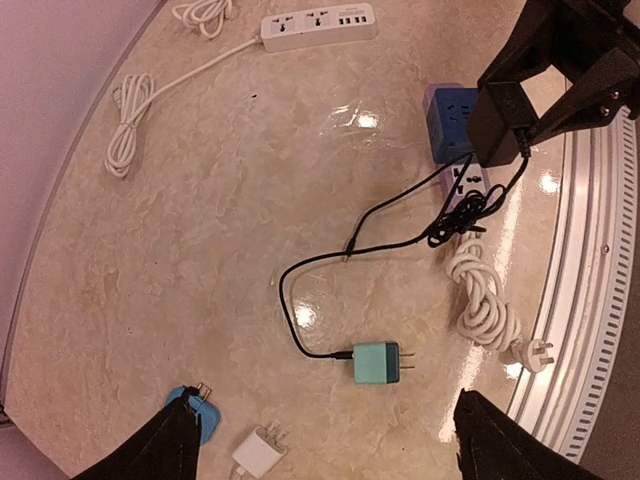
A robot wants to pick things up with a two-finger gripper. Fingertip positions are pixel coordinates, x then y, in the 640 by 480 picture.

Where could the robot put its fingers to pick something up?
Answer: [[344, 362], [408, 360]]

